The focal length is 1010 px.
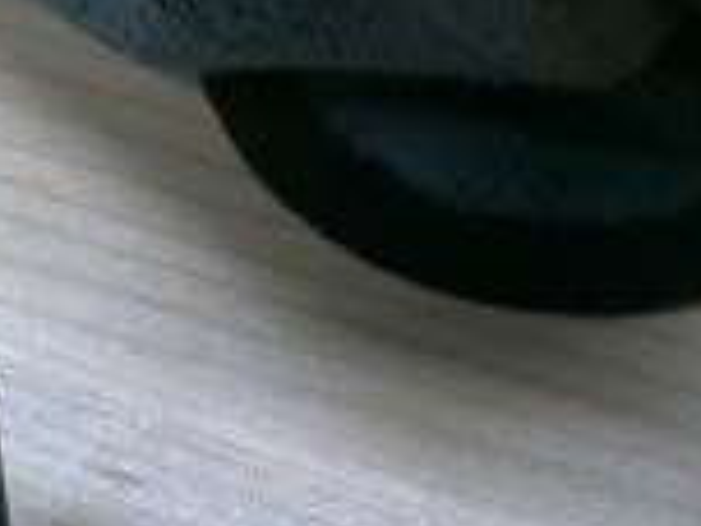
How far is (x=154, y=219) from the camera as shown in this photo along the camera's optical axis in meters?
0.120

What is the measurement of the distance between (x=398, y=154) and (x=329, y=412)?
31 mm

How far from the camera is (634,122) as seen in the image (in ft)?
0.366

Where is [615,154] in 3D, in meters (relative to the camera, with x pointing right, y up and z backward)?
(0.030, 0.012, -0.112)

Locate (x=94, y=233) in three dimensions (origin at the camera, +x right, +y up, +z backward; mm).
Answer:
(-30, 3, -119)

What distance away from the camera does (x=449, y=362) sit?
0.355 feet

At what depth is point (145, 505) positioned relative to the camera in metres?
0.101

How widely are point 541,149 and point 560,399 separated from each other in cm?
2.8

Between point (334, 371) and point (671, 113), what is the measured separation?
0.153 feet

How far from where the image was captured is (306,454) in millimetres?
103

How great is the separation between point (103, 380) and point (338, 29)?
45mm

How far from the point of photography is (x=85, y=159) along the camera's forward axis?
0.125m

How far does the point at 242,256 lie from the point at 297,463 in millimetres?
26

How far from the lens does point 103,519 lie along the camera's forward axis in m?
0.101

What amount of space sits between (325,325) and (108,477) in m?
0.028

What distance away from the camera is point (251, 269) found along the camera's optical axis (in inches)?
4.55

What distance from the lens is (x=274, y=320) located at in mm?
112

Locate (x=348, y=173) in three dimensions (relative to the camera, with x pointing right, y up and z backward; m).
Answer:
(0.000, 0.010, -0.117)
